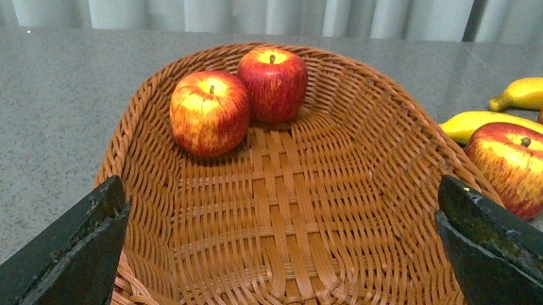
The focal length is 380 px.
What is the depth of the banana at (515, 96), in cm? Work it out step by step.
Actual size ~ 3.1 cm
Edge pixels: (515, 81), (516, 107)
Apparent size = sqrt((516 - 515)**2 + (107 - 81)**2) = 26 px
Distance = focal length * actual size / apparent size = 380 * 3.1 / 26 = 45.3 cm
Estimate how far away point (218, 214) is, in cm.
27.5
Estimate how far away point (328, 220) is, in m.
0.27
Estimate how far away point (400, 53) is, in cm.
59.3
